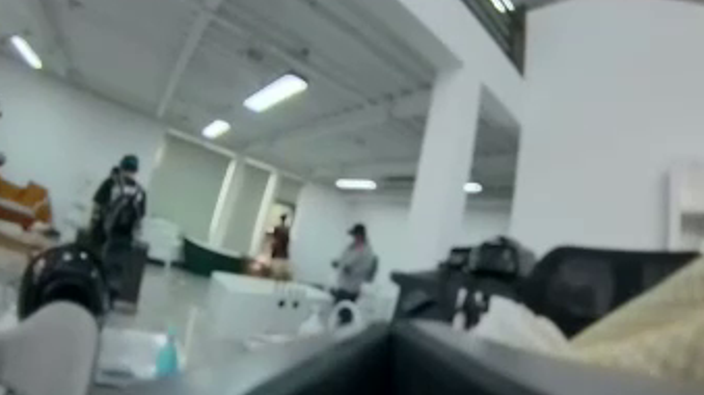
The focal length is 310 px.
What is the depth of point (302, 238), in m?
6.00
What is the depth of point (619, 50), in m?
2.15
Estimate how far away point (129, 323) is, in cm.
225.4
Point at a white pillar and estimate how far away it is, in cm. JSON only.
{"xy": [447, 167], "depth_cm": 180.3}
